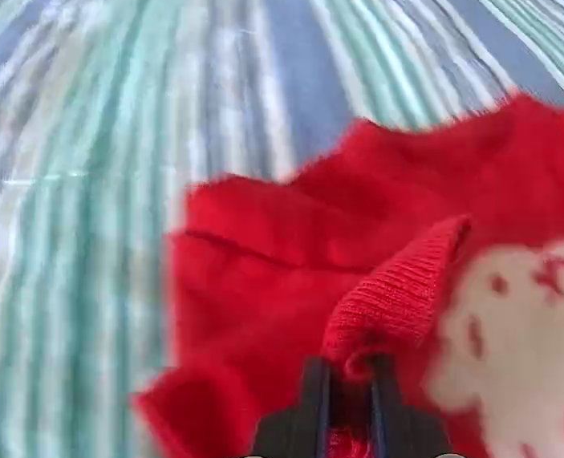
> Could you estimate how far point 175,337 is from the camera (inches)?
9.7
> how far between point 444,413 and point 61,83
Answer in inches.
15.6
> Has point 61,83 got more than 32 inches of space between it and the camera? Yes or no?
no
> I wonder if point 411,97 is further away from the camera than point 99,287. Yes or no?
yes
